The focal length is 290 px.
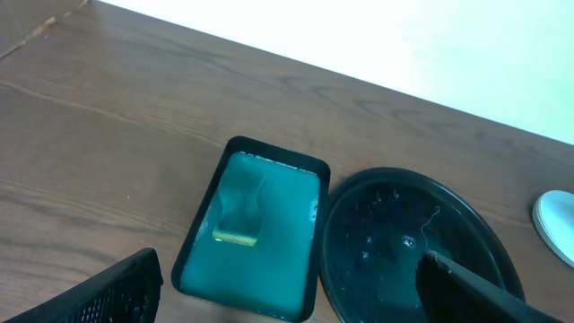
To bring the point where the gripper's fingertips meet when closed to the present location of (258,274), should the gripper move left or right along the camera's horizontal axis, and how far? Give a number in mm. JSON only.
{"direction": "left", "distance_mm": 42}

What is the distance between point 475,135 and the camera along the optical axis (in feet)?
2.465

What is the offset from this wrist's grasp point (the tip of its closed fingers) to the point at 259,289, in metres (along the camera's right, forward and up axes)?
(-0.040, 0.311, -0.144)

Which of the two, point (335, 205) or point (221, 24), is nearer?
point (335, 205)

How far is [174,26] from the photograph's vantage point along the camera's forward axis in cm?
75.2

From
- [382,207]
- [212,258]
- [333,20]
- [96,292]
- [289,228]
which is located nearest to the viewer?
[96,292]

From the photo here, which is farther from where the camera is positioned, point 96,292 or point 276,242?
point 276,242

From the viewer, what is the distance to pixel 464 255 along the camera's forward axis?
51.9cm

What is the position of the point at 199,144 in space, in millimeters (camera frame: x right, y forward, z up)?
(-165, 538, 31)

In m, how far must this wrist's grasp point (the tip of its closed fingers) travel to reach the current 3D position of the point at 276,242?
0.369

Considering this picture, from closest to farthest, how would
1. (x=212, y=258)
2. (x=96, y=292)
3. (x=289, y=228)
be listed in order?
(x=96, y=292) → (x=212, y=258) → (x=289, y=228)

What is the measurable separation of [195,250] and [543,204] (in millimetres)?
717

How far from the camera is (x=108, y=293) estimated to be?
2.71 inches

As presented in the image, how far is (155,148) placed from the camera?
0.511 m

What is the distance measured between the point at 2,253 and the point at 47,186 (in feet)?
0.333

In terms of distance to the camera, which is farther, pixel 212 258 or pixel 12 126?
pixel 12 126

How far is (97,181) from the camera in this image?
45.0 cm

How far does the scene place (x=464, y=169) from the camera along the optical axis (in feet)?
2.170

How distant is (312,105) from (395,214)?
306mm

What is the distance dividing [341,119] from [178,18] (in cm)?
49.0

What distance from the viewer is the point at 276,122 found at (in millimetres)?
621

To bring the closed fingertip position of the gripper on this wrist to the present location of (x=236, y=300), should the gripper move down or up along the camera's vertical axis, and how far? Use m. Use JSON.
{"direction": "down", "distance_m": 0.153}

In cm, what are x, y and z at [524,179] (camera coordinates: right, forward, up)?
(56.0, 68.6, -4.3)

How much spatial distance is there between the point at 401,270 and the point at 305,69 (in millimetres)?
525

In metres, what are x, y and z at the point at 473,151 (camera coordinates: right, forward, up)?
(0.452, 0.710, 0.026)

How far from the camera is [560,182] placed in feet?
2.326

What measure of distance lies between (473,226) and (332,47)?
1.681 ft
